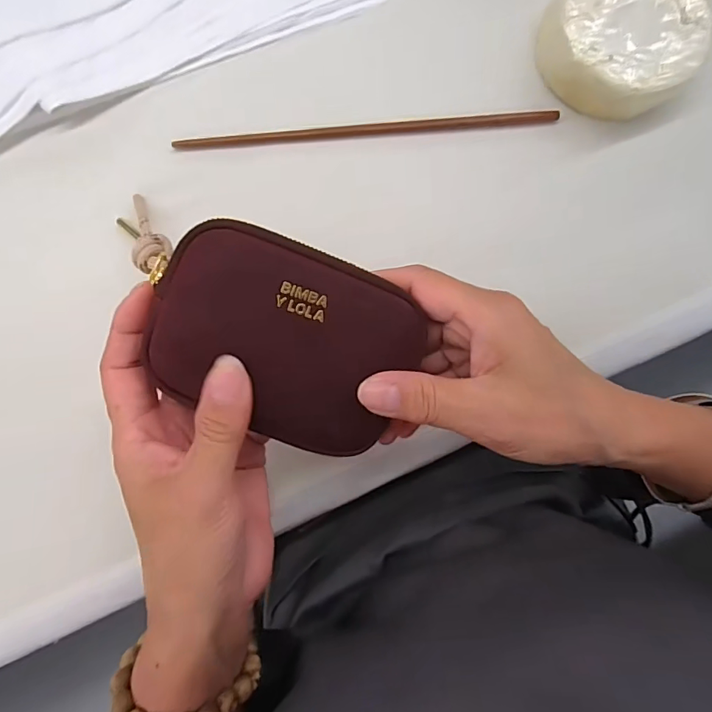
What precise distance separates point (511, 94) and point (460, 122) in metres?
0.038

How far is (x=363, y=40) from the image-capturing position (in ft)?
0.931

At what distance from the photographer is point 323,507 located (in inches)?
11.54

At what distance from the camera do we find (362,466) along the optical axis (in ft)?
0.977

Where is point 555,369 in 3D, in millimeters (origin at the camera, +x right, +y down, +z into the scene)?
(83, 4, 197)

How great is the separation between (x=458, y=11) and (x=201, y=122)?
0.186 meters

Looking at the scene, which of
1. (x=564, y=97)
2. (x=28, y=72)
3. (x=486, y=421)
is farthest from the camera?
(x=564, y=97)

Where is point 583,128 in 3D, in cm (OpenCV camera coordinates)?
(15.1, -15.2, 29.5)

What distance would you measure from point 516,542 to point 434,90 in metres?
0.277

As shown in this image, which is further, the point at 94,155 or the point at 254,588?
the point at 94,155

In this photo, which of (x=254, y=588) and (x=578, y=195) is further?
(x=578, y=195)

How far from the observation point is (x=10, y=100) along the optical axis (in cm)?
25.9

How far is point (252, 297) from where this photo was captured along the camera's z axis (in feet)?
0.634

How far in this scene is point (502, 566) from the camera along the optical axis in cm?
23.1

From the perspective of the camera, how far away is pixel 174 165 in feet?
0.925

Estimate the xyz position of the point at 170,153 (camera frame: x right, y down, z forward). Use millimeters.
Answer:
(-115, -127, 280)

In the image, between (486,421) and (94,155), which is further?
(94,155)

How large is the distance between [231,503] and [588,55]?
30.9 cm

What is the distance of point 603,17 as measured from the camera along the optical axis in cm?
26.1

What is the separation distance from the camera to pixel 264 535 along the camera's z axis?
234mm

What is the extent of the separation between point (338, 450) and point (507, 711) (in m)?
0.105

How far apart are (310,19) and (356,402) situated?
0.248 metres

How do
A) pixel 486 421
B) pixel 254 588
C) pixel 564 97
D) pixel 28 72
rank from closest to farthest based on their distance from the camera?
pixel 486 421 → pixel 254 588 → pixel 28 72 → pixel 564 97
